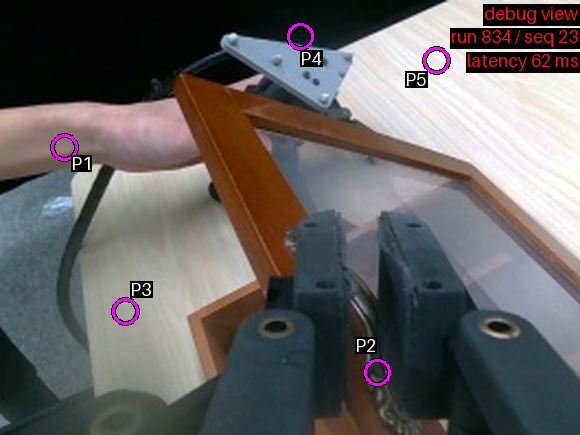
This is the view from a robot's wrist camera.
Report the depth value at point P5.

Approx. 0.480 metres

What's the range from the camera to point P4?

Approx. 1.239 metres

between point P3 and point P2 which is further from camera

Point P3

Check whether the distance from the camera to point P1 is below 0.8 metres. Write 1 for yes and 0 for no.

1

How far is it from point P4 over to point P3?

Approx. 1.034 metres

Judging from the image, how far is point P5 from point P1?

Approx. 0.355 metres

